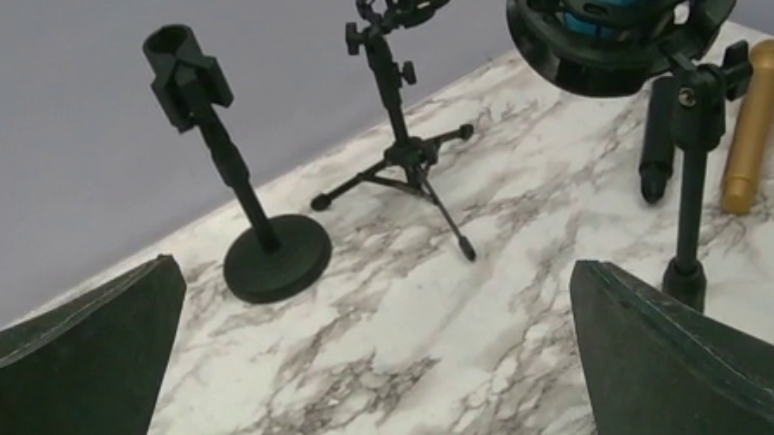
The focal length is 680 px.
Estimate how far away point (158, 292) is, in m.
0.138
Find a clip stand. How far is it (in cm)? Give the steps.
Pixel: (284, 254)
Edges: (189, 28), (291, 296)
Span in the image = sqrt((291 - 189)**2 + (296 - 28)**2) = 287 px
Actual span ~ 25.6 cm
Distance = focal length * actual span / span in the image = 680 * 25.6 / 287 = 60.7 cm
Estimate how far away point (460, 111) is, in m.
0.807
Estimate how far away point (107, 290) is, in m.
0.122
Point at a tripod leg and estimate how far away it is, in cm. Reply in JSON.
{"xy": [322, 202], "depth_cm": 71.5}
